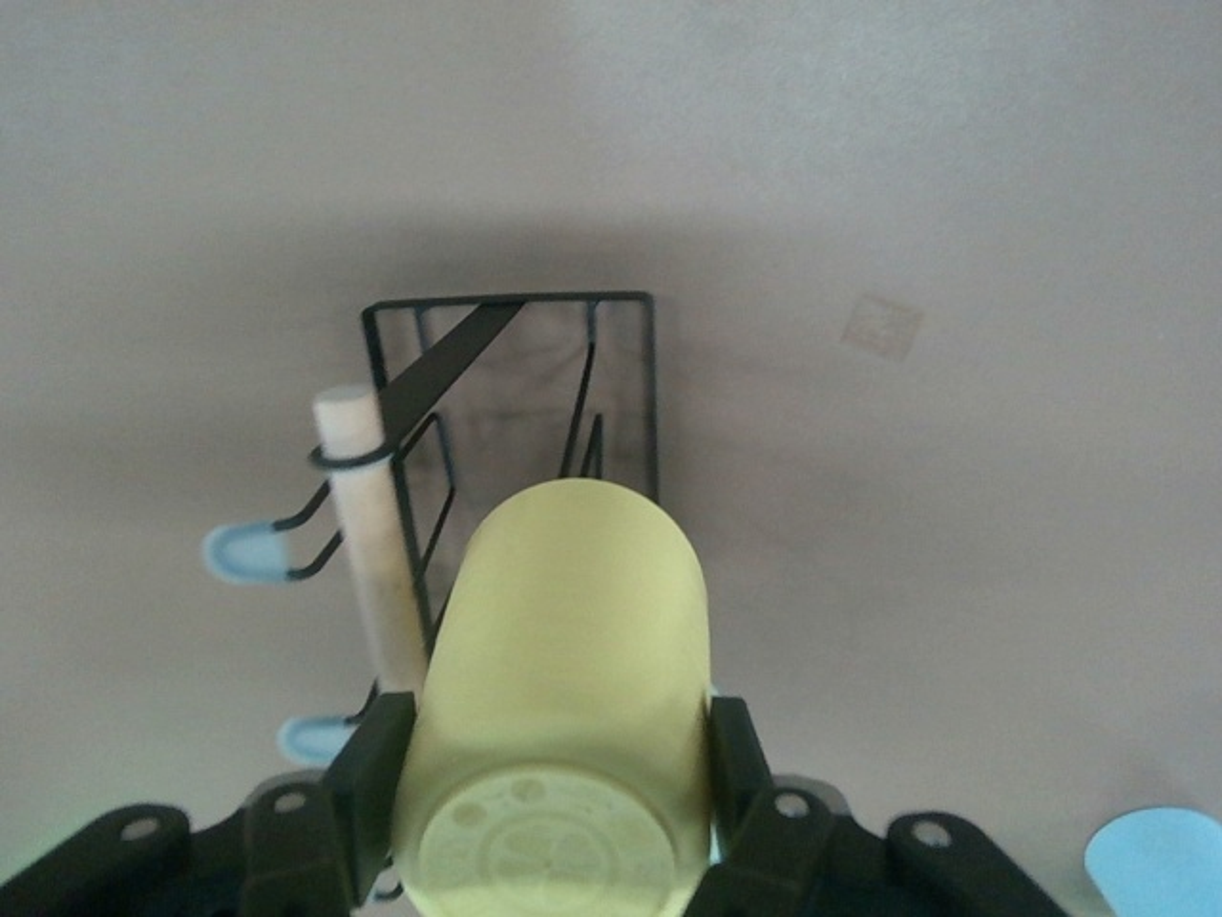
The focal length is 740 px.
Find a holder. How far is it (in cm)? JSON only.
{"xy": [652, 383], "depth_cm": 33.8}
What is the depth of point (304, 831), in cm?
10.7
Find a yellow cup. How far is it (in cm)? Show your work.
Position in the image: (564, 671)
Edge pixels: (421, 698), (707, 698)
Size in the image = 707 - 421 = 286 px
Real size ~ 5.6 cm
Distance from the camera = focal length * real size / size in the image = 740 * 5.6 / 286 = 14.5 cm
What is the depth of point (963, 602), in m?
0.370
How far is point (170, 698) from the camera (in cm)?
44.5
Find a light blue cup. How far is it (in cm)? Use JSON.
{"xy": [1158, 860], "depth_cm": 39.4}
